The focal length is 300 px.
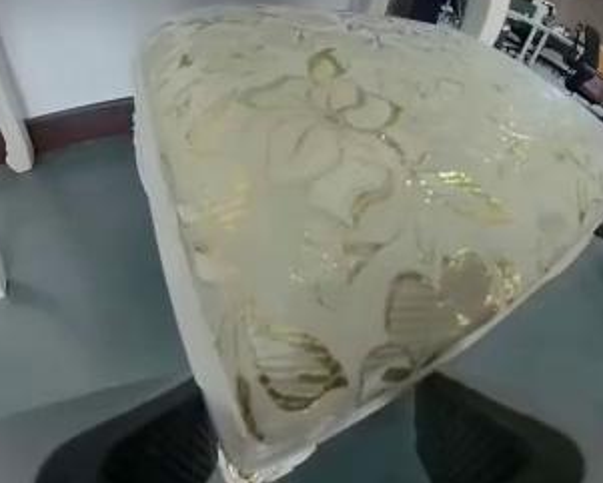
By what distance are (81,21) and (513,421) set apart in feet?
2.867

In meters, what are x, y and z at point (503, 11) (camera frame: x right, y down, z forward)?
(0.369, -0.424, 0.404)

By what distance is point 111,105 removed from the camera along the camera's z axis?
678 millimetres

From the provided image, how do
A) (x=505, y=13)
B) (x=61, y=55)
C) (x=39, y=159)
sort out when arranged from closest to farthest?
(x=505, y=13) → (x=61, y=55) → (x=39, y=159)

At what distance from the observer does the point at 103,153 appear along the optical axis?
2.277ft

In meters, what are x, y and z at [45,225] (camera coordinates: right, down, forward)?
(-0.547, -0.029, 0.542)

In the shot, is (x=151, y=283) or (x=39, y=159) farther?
(x=39, y=159)

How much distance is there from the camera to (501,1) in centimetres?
38.9

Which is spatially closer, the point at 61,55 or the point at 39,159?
the point at 61,55

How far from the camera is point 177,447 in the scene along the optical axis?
0.213 feet

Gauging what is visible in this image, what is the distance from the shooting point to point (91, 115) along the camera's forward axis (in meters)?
0.670

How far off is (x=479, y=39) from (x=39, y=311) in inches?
36.84

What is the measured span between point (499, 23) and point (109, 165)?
908 mm

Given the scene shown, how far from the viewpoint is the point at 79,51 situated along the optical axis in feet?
1.791

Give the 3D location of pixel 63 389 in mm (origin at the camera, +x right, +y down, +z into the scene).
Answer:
(-365, 229, 375)

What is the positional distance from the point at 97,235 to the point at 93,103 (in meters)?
0.381

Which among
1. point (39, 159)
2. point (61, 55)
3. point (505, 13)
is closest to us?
point (505, 13)

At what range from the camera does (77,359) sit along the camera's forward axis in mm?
406

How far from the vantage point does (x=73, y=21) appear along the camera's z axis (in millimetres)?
488

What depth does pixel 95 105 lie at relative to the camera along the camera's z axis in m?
0.661

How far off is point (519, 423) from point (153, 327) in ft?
1.673

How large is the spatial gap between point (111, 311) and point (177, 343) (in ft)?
0.435
